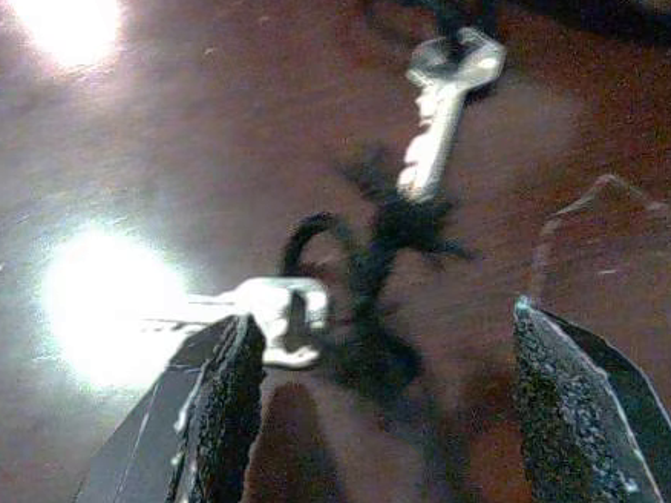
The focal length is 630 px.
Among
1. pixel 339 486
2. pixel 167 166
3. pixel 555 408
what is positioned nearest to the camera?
pixel 555 408

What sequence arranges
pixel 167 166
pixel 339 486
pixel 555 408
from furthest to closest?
pixel 167 166
pixel 339 486
pixel 555 408

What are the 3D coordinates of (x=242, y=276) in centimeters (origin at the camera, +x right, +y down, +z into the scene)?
(-2.1, 0.6, 13.7)

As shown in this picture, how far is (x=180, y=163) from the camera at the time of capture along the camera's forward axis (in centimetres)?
15.4

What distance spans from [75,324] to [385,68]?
0.100 m

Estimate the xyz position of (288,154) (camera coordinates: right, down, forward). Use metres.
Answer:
(-0.012, -0.024, 0.153)

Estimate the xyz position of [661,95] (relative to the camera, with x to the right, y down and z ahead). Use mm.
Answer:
(82, -39, 159)

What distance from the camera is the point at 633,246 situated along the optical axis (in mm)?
140

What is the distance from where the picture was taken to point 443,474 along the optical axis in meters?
0.118

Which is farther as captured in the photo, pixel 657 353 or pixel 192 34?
pixel 192 34

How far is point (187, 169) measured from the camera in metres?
0.153

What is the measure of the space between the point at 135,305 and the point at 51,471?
37 mm

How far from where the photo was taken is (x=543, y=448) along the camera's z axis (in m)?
0.092

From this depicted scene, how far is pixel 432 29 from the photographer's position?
170 millimetres

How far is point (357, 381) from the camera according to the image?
128 mm

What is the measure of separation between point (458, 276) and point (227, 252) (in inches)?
2.05

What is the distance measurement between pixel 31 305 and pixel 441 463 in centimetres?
9.5

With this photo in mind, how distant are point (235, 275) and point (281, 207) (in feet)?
0.065

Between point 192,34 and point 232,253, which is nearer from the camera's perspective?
point 232,253

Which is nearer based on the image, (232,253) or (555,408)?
(555,408)

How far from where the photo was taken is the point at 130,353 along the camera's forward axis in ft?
0.430

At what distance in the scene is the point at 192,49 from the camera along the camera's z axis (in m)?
0.172

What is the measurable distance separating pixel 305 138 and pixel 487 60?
2.02 inches
